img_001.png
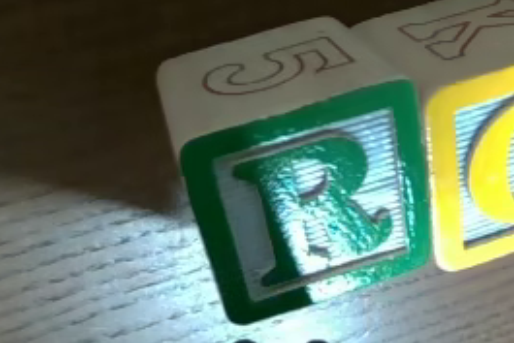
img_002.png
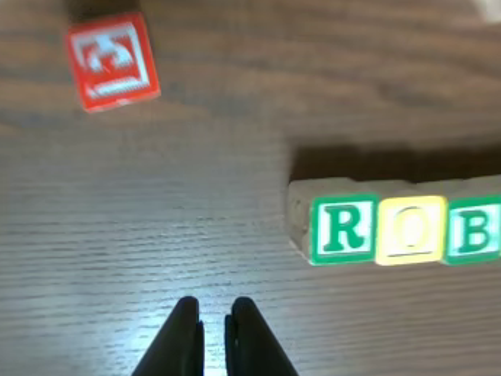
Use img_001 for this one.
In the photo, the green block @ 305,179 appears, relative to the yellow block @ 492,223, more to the left.
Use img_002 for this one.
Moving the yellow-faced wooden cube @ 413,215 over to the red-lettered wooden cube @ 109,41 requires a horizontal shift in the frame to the left.
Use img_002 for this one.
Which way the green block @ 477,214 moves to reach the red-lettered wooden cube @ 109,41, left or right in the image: left.
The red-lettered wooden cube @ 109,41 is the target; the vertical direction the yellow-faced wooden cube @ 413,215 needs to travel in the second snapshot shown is up.
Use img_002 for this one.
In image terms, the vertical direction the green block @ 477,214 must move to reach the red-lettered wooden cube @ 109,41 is up.
